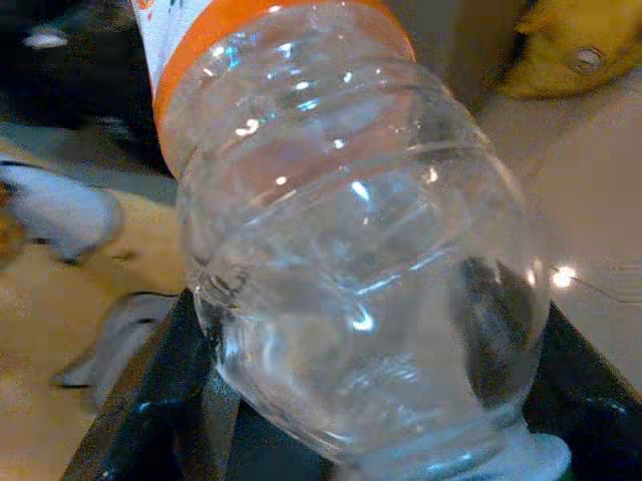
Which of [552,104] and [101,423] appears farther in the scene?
[552,104]

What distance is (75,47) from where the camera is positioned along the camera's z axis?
81.8 cm

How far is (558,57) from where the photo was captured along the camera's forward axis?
827 mm

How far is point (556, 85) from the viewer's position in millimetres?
859

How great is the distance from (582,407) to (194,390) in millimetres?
61

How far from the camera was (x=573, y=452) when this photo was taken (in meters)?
0.063

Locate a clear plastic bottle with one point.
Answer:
(352, 230)

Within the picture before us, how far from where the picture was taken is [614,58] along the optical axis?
81.2 centimetres

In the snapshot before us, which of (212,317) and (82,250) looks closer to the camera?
(212,317)

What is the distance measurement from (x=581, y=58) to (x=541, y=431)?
97.7 cm

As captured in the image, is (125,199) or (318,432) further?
(125,199)

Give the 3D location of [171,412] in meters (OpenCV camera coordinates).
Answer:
(-0.023, 0.027, 0.064)

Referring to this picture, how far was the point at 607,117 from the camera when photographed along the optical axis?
2.770 ft

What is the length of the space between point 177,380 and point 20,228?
31.9cm

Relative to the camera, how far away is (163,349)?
0.067 metres

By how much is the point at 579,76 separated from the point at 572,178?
222 millimetres

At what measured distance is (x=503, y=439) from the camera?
0.209 feet

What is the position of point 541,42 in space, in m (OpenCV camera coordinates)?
(0.455, -0.400, 0.831)
